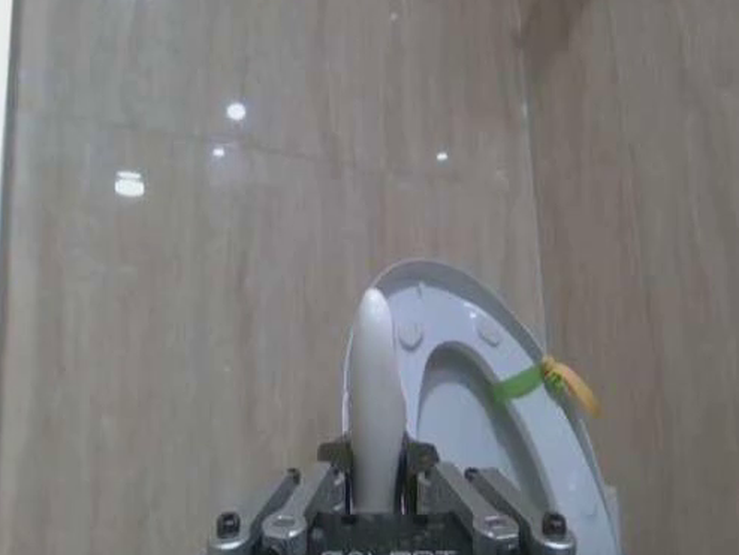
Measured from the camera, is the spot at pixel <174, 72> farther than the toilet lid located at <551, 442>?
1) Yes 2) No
1) Yes

